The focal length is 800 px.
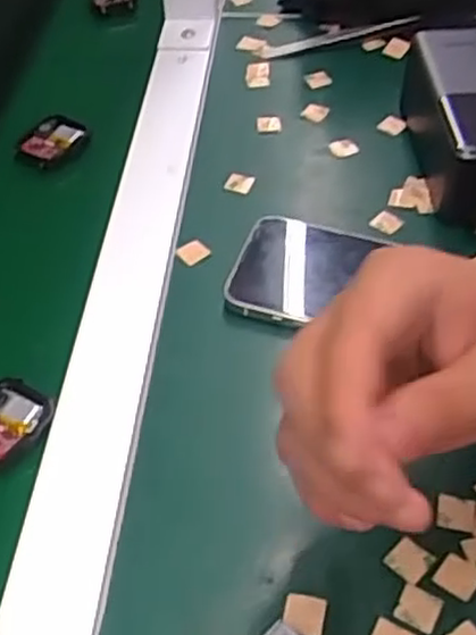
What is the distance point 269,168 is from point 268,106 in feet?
0.227

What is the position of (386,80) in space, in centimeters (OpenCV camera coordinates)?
(10.4, -16.7, 57.4)

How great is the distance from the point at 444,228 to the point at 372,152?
0.264 ft

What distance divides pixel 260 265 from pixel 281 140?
0.424 ft

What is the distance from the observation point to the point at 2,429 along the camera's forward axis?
37.2cm

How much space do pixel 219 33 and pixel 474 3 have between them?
7.50 inches

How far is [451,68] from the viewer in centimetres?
51.4

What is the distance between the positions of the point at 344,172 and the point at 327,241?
0.240 feet

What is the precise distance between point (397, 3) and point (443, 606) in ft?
1.440

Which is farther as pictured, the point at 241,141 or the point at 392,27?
the point at 392,27

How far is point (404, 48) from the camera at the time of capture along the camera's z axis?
601 millimetres

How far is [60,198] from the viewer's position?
1.651 feet

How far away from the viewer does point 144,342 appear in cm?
61.2

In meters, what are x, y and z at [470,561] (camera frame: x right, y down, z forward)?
(0.095, 0.100, 0.333)

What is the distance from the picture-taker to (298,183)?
499mm

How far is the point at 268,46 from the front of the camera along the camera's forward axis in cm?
60.7

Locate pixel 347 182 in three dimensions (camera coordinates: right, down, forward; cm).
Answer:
(6.6, -8.3, 49.8)

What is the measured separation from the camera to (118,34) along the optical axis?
2.155ft

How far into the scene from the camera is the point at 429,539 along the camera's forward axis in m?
0.343
